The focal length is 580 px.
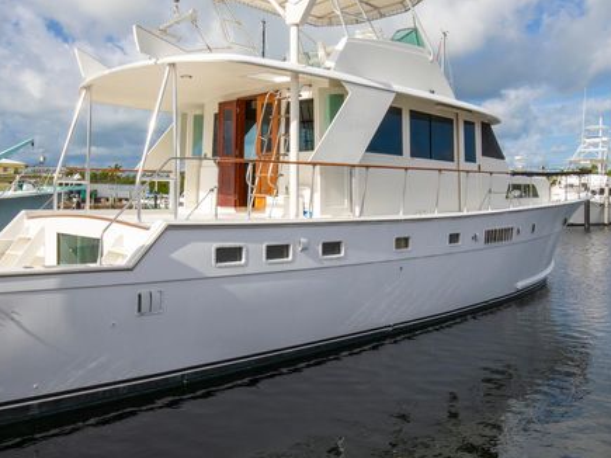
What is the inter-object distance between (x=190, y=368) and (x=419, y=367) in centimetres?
322

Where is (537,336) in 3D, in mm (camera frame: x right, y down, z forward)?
(3999, 1827, 10415)

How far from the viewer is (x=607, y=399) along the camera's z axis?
7.49 m

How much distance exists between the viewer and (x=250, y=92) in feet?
30.4

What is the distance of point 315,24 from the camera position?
12.0 metres

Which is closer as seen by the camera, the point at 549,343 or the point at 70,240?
the point at 70,240

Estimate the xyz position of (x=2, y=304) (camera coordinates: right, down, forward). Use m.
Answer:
(-2.93, 0.71, 5.56)

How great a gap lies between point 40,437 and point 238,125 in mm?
5510

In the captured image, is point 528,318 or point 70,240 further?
point 528,318

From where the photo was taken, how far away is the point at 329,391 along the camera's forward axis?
7.29 m

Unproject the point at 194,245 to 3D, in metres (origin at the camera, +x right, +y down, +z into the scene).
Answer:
(-1.28, 0.17, 6.67)

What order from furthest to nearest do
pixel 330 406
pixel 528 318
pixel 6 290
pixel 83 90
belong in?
1. pixel 528 318
2. pixel 83 90
3. pixel 330 406
4. pixel 6 290

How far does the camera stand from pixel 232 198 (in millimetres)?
9470

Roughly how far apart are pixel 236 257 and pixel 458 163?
18.6 ft

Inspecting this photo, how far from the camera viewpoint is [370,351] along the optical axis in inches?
348

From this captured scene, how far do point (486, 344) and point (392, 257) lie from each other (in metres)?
2.28

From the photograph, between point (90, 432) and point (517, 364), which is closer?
point (90, 432)

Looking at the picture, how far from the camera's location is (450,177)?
35.3ft

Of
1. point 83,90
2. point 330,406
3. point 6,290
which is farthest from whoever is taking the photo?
point 83,90

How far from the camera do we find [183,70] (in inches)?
293

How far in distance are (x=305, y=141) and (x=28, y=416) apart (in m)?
5.28

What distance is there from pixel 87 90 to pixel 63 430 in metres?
4.99

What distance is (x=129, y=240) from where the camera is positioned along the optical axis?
22.9 ft
